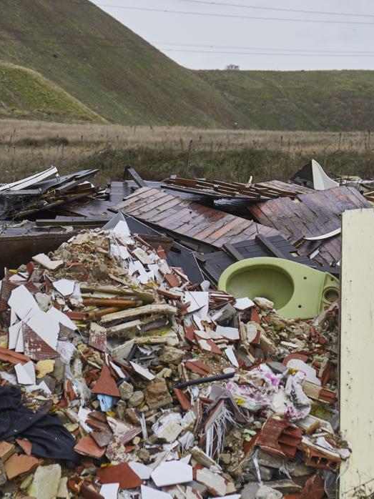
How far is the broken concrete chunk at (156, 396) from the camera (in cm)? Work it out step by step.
Edge pixels: (155, 379), (165, 407)
Physical size ≈ 20.4 cm
Apparent size = sqrt((165 - 155)^2 + (407 - 379)^2) = 30 px
Focal length ≈ 520 px
Depth = focal length * physical size / apparent size = 520 * 20.4 / 30 = 353.6 cm
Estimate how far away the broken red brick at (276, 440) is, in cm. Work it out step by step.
Edge pixels: (259, 431), (298, 447)
Physical size ≈ 26.8 cm
Apparent size = sqrt((298 - 259)^2 + (447 - 431)^2) = 42 px
Depth = focal length * physical size / apparent size = 520 * 26.8 / 42 = 331.8 cm
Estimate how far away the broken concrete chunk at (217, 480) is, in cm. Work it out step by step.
Edge pixels: (196, 468), (231, 493)
Physical size ≈ 26.2 cm
Apparent size = sqrt((231 - 196)^2 + (493 - 468)^2) = 43 px
Depth = focal length * physical size / apparent size = 520 * 26.2 / 43 = 316.8 cm
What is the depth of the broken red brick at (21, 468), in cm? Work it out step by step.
Edge pixels: (5, 474), (39, 460)
Physical size ≈ 20.6 cm
Apparent size = sqrt((39 - 5)^2 + (474 - 460)^2) = 37 px
Depth = focal length * physical size / apparent size = 520 * 20.6 / 37 = 289.5 cm
